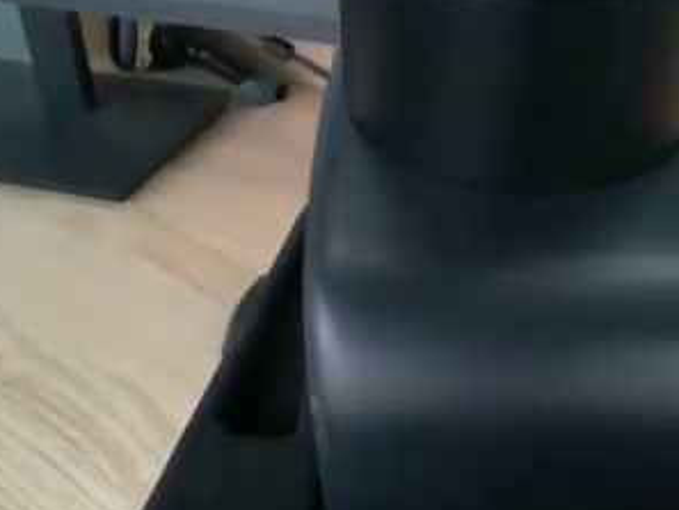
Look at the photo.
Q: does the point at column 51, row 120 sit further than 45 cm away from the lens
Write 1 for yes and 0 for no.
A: 1
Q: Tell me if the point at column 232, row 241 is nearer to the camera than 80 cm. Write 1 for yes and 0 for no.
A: 1
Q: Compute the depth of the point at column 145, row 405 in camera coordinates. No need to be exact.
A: roughly 39 cm
